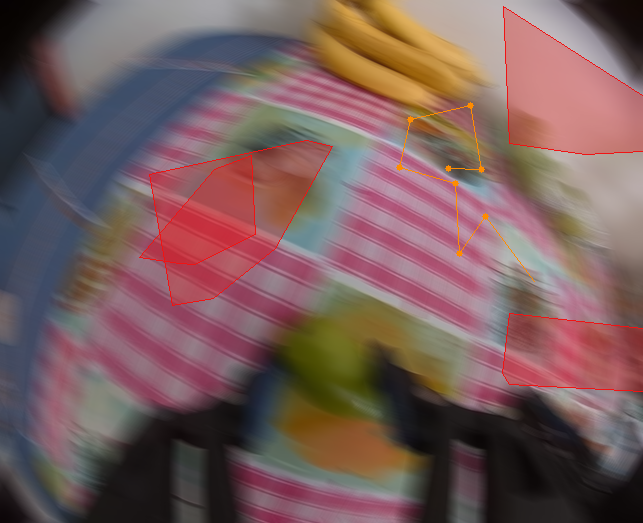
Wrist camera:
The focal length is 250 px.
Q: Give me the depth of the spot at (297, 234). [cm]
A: 14.5
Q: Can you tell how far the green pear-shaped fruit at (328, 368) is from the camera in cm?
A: 9.6
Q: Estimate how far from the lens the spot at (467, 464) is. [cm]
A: 12.3
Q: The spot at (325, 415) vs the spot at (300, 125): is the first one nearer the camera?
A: yes
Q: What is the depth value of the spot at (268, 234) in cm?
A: 14.2
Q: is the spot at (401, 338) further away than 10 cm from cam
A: yes
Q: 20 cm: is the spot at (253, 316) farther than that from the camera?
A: no
